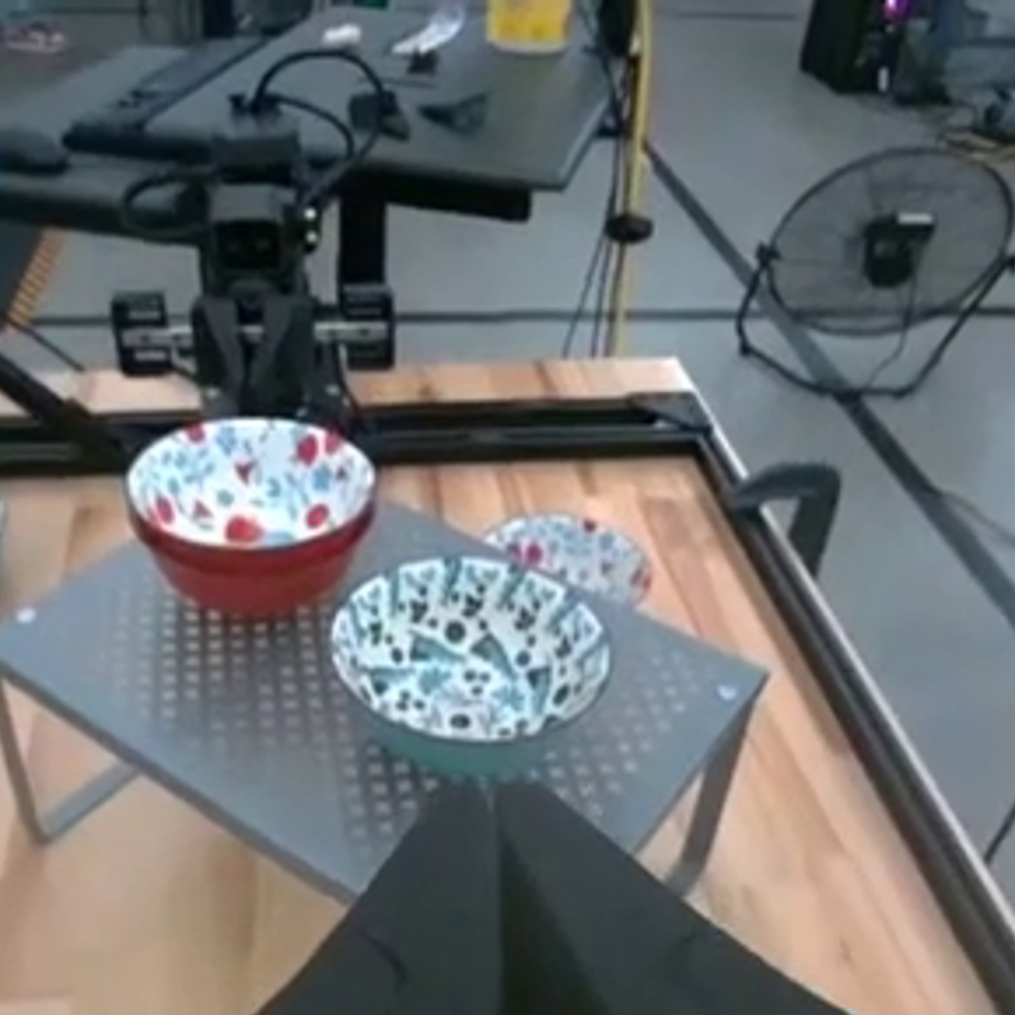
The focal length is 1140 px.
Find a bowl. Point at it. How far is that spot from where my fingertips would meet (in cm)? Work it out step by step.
Where the fingertips would meet: pixel (496, 832), depth ≈ 10.9 cm
Bowl: pixel (467, 635), depth ≈ 53.1 cm
Ahead = object depth - fingertip depth = 53.1 - 10.9 = 42.2 cm
Right of the fingertips ≈ 2.7 cm
Down from the fingertips ≈ -2.0 cm
Straight-line distance = √(ahead² + right² + down²) = √(42.2² + 2.7² + (-2.0)²) = 42.3 cm
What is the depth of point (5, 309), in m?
3.01
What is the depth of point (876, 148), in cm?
418.6
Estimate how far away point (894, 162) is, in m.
2.61
